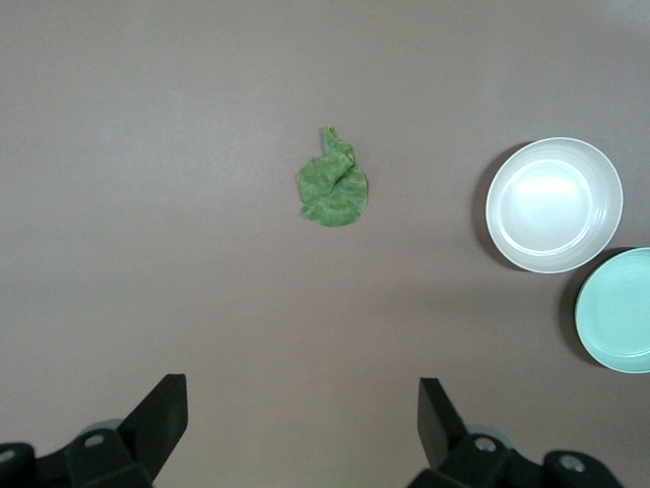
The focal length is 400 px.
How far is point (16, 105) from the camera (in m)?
0.59
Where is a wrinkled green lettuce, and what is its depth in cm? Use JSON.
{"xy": [332, 183], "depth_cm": 58.3}
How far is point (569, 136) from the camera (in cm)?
57.8
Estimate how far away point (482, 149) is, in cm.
58.2
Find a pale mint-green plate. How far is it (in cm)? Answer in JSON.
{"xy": [612, 307], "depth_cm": 60.6}
